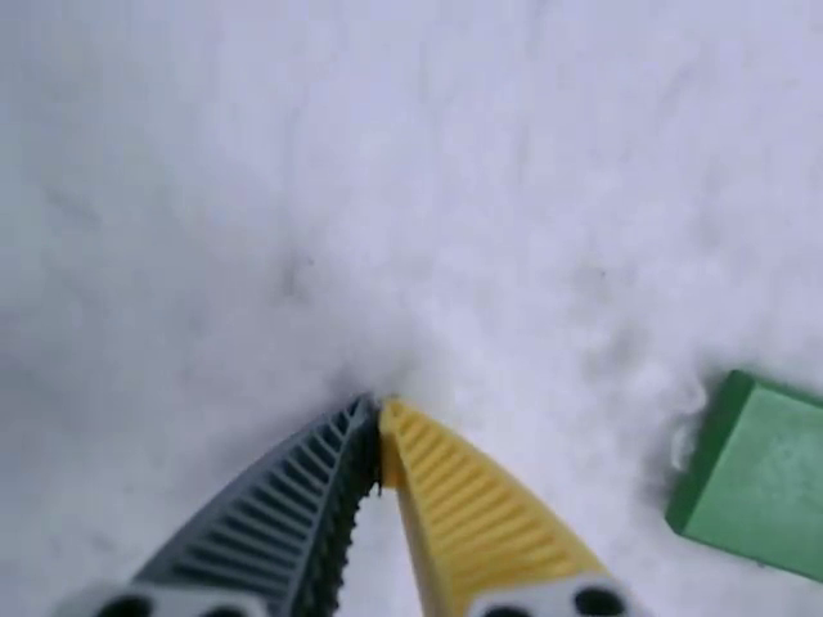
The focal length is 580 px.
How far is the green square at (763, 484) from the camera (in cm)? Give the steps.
Physical size ≈ 3.5 cm
Edge pixels: (740, 555), (796, 389)
Size in the image = √((796 − 740)² + (555 − 389)²) = 175 px
Distance = focal length × physical size / size in the image = 580 × 3.5 / 175 = 11.6 cm
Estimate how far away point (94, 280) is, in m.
0.119
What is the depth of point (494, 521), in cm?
8.9
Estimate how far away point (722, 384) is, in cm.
12.0
